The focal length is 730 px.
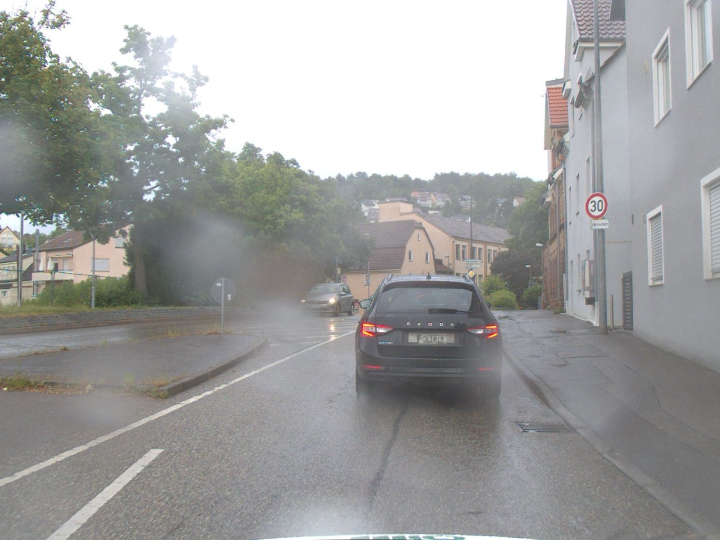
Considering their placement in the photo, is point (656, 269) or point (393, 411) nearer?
point (393, 411)

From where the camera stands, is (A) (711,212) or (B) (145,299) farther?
(B) (145,299)

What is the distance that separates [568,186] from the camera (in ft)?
94.1

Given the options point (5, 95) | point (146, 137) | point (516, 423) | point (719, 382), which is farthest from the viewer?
point (146, 137)

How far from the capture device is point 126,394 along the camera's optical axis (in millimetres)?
8557

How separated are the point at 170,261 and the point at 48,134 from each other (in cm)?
1028

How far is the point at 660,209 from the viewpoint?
43.6 feet

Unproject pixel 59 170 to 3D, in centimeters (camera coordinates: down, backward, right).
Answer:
(-247, -1900, -781)

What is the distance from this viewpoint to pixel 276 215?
1342 inches

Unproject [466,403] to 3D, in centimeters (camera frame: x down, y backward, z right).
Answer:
(138, -788, 116)

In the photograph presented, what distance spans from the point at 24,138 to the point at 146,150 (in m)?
10.7

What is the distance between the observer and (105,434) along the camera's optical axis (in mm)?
6531

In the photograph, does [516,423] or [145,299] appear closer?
[516,423]

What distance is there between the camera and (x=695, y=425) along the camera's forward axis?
6987 mm

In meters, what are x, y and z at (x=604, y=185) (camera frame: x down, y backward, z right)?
(-2.25, -20.16, 6.81)

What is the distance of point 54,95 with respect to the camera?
17.6 m

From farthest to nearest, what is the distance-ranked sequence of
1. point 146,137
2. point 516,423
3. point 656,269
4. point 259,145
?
point 259,145, point 146,137, point 656,269, point 516,423

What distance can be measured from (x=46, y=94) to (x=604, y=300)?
600 inches

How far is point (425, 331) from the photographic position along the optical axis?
7745 mm

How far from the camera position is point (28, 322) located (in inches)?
748

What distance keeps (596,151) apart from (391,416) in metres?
15.1

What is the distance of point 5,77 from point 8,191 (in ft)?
12.2

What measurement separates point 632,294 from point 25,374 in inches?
541
